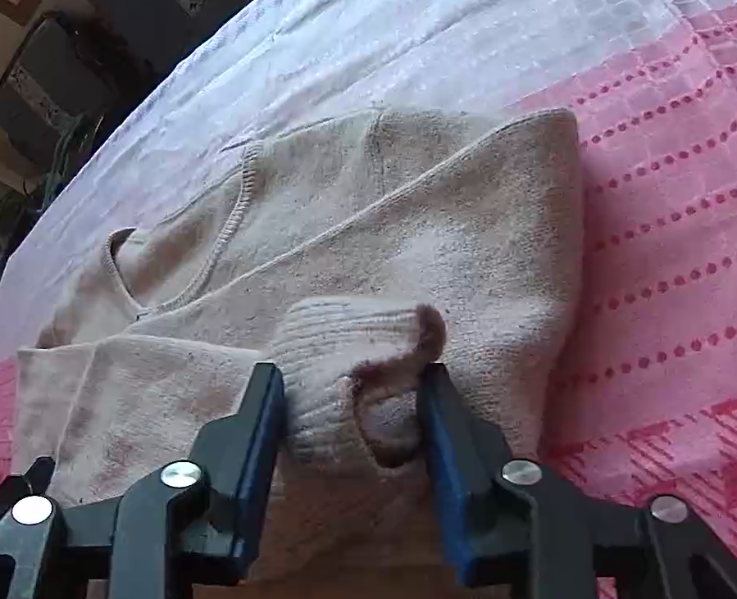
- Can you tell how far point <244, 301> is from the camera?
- About 217 mm
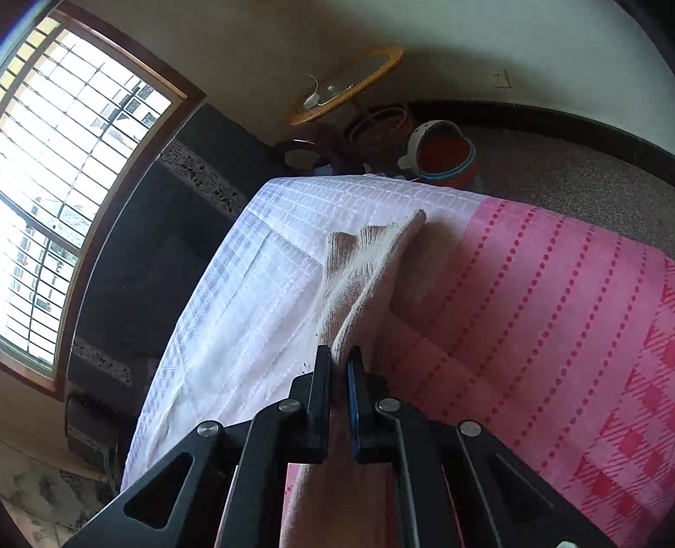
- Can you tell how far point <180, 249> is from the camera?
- About 899 mm
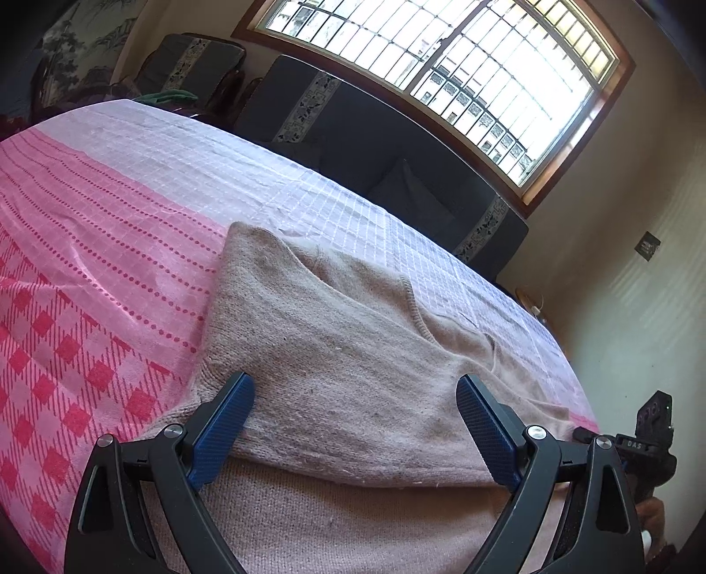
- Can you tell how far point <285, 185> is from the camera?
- About 312 mm
